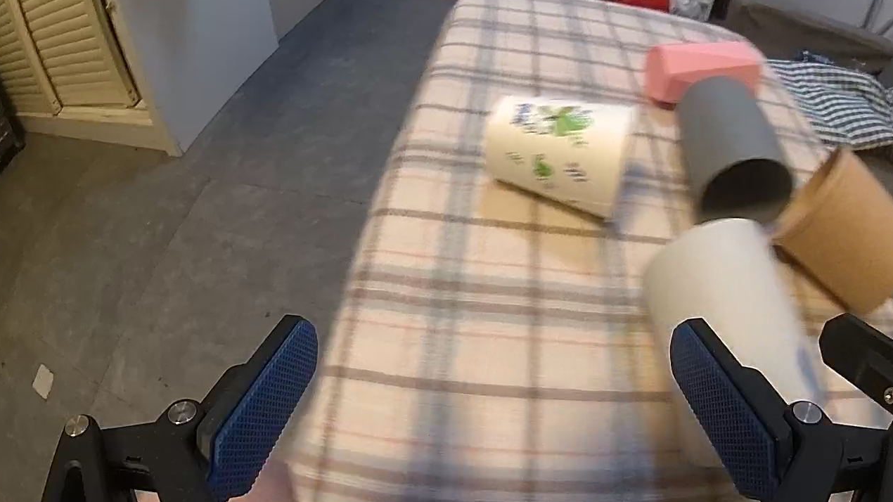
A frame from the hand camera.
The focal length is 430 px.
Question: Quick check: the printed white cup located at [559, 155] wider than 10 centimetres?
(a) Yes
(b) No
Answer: (b)

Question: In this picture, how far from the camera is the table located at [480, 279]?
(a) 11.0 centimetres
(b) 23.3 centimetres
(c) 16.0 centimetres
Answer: (b)

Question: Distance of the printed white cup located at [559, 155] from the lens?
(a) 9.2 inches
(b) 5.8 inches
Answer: (a)

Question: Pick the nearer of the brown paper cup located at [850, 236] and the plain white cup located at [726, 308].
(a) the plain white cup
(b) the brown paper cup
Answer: (a)

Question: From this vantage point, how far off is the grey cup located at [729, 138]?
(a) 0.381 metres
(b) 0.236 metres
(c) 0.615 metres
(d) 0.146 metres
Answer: (b)

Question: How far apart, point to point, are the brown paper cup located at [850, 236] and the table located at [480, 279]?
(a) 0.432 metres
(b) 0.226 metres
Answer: (b)

